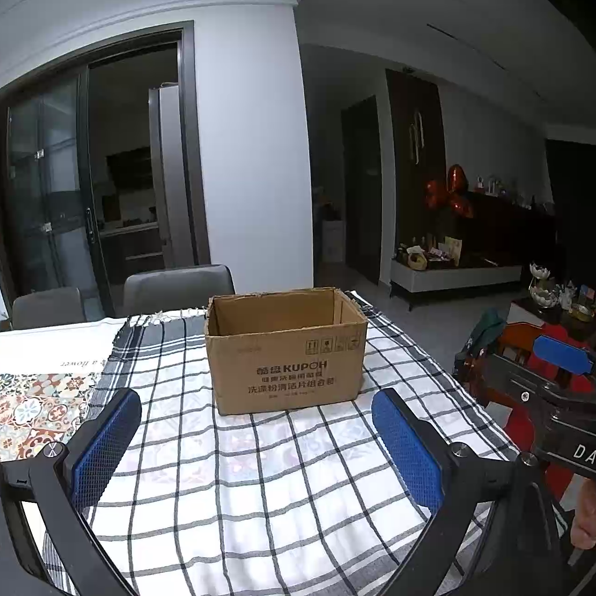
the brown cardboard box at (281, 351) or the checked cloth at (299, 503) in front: The checked cloth
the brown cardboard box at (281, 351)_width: 228 millimetres
